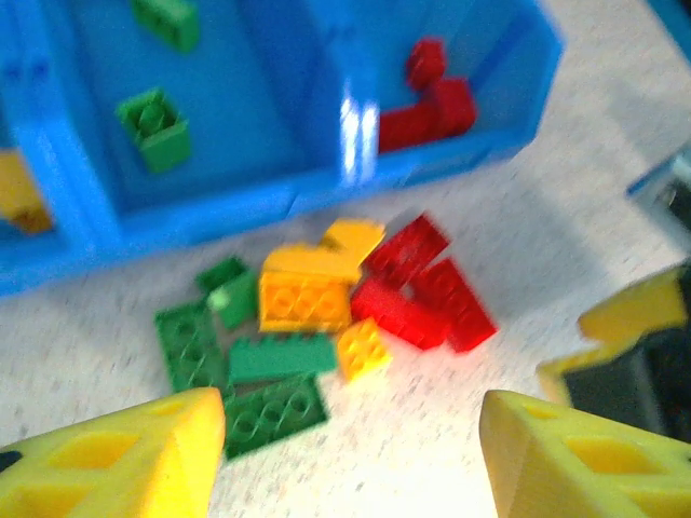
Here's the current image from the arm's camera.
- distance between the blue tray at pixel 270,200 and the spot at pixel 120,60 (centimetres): 17.9
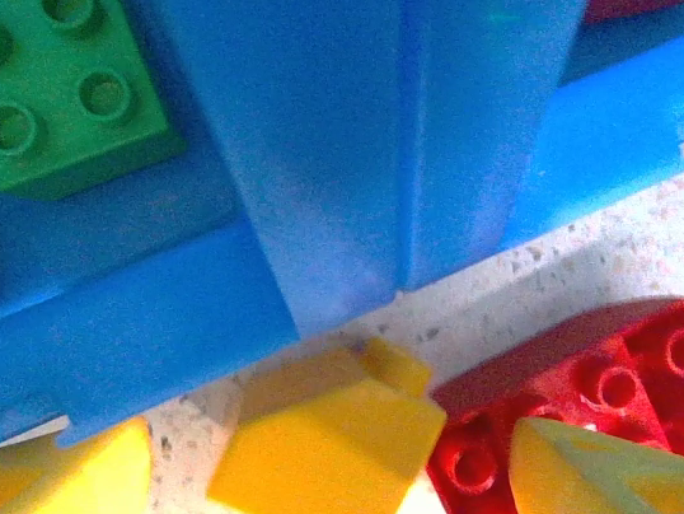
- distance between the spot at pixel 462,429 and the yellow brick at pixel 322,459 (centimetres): 3.1
